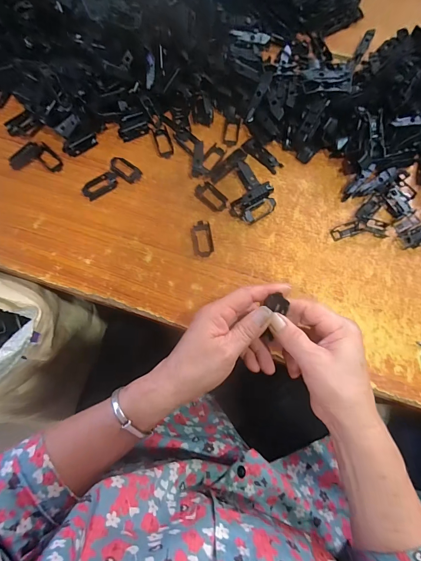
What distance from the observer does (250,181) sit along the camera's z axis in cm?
42.2

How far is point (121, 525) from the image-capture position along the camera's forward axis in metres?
0.249

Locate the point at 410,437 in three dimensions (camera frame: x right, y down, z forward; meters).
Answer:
(0.538, 0.423, 0.822)

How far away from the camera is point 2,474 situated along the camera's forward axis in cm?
25.0

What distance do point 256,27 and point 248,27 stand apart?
12mm

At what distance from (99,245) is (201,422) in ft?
0.927

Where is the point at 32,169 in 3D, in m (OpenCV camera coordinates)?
(-0.253, -0.159, 0.433)

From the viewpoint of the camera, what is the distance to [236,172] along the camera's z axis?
435 millimetres

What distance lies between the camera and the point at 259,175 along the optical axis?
0.439 m

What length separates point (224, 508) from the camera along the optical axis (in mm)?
281

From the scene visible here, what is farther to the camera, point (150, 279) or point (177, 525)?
point (150, 279)

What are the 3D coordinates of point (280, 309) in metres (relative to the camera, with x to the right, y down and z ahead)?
(0.070, 0.030, 0.308)

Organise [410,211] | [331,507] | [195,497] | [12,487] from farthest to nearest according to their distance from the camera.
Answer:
[410,211]
[331,507]
[195,497]
[12,487]

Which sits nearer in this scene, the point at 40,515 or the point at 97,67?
the point at 40,515

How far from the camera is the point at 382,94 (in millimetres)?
445

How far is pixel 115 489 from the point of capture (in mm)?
267

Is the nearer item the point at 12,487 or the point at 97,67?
the point at 12,487

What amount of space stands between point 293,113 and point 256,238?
0.626 ft

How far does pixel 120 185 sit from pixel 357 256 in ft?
1.106

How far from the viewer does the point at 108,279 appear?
1.261 feet

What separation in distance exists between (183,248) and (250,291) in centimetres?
13.4

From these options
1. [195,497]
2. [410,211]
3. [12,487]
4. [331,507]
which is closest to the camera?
[12,487]

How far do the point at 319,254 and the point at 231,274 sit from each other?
12.1 centimetres
